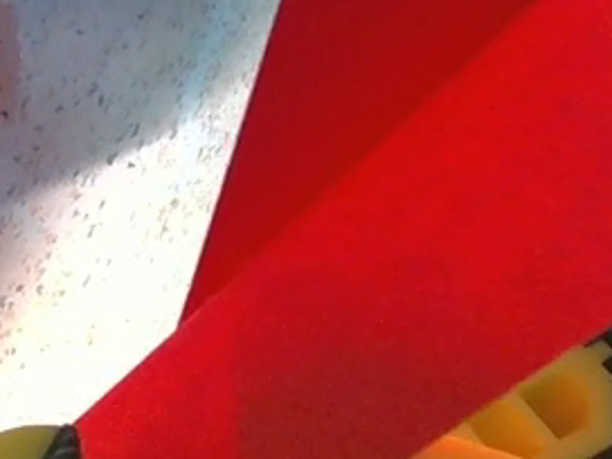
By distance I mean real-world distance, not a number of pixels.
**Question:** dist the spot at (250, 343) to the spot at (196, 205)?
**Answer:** 0.173 m

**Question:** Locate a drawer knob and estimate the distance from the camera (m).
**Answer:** no drawer knob in this image

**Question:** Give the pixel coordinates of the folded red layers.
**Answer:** (460, 194)

